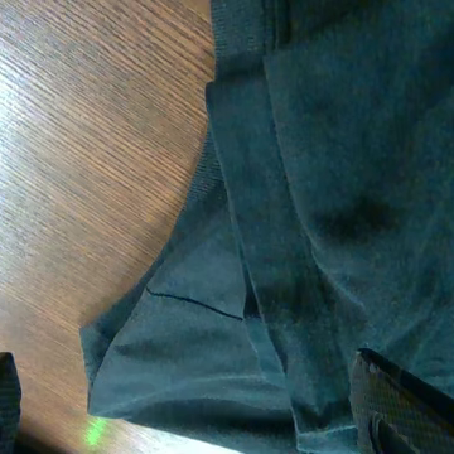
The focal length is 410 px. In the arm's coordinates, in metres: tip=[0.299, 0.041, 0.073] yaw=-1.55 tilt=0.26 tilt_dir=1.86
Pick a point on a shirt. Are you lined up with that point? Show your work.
Shirt: at (389, 164)
Going straight down, the gripper lands at: (235, 220)
Offset right in the image ~ 0.051 m
Offset up in the image ~ 0.026 m
Image right, in the arm's axes = (cos(yaw), sin(yaw)) = (cos(-1.55), sin(-1.55)) = (0.021, -1.000)
Image up, in the arm's axes = (-sin(yaw), cos(yaw)) = (1.000, 0.021)
Move = offset right * image right + offset up * image up = 0.051 * (0.021, -1.000) + 0.026 * (1.000, 0.021) = (0.027, -0.050) m
New position = tip + move = (0.299, 0.041) + (0.027, -0.050) = (0.326, -0.009) m
Distance to move = sqrt(0.027**2 + (-0.050)**2) = 0.057 m
Lined up (within 0.02 m)? 0.057 >= 0.02, so no
